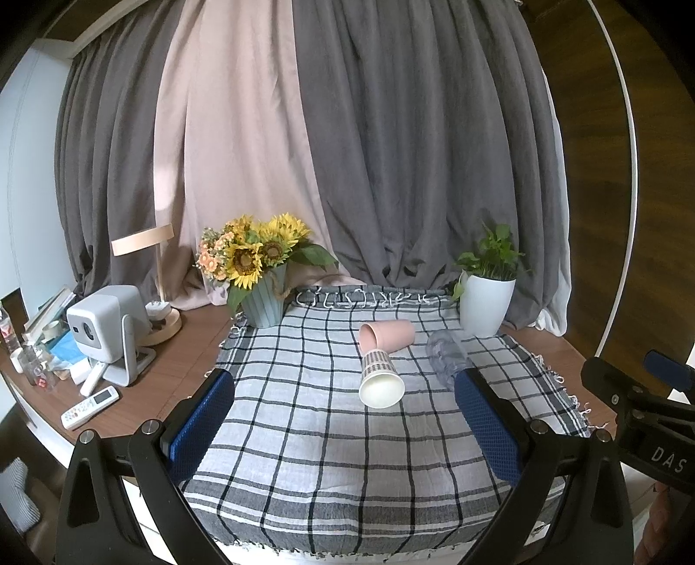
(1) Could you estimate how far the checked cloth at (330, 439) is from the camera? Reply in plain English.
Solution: It's about 0.35 metres away.
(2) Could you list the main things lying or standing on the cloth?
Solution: Flowers in a vase, potted plant, pink cup, patterned cup, clear cup
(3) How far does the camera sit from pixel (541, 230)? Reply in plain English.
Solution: Maybe 0.51 metres.
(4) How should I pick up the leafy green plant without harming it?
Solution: Hold the pot, not the leaves
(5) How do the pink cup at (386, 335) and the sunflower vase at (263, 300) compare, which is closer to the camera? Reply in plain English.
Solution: That's the pink cup.
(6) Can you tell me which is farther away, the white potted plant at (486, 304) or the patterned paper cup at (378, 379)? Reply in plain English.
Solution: The more distant is the white potted plant.
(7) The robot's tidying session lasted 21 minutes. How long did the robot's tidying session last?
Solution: It lasted 21 minutes.
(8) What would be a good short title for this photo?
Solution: Tabletop scene before draped curtains
